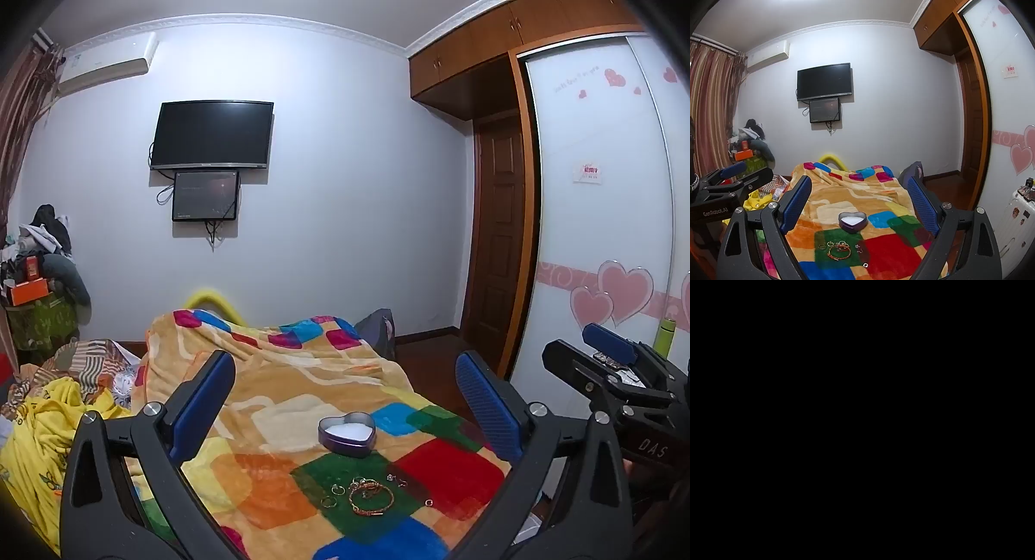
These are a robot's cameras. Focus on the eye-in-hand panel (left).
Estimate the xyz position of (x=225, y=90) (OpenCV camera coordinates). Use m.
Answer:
(-0.754, -1.178, 1.227)

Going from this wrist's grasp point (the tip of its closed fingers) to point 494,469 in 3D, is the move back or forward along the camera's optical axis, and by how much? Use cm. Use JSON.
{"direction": "forward", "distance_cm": 16.7}

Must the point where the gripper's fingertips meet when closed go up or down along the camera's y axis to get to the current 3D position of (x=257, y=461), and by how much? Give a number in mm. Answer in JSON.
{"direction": "down", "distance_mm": 243}

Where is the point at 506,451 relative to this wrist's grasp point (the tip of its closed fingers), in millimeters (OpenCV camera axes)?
(53, 22, -69)

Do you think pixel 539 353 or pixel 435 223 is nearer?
pixel 539 353

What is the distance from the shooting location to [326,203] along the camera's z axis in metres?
1.650

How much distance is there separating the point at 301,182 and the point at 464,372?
5.321 feet

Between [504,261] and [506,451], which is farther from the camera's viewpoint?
[504,261]

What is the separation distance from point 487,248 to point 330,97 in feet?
5.482

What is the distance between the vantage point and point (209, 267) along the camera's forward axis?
4.725 ft

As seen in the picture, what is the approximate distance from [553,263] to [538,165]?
1.543 feet

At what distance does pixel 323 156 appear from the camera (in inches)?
61.99

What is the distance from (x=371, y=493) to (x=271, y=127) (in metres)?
1.736

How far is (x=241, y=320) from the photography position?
5.126 feet

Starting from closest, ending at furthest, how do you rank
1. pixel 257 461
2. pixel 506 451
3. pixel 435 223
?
pixel 506 451 < pixel 257 461 < pixel 435 223

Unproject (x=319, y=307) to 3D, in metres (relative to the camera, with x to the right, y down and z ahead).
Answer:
(-0.176, 0.196, 1.769)

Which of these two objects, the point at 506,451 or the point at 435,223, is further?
the point at 435,223

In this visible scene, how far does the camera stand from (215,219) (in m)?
1.349

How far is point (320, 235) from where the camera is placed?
167.2 cm

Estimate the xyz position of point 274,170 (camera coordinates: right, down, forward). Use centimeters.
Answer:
(-43.1, -65.1, 147.9)

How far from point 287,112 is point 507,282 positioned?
1974 mm

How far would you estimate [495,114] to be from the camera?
163.7cm

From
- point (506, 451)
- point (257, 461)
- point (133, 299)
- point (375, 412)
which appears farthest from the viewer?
point (133, 299)

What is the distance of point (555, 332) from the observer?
0.916 meters

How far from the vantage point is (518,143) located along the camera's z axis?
153.6 cm

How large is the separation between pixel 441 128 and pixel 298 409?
2.265 meters

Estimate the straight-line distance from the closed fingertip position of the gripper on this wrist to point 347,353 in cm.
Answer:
80.4
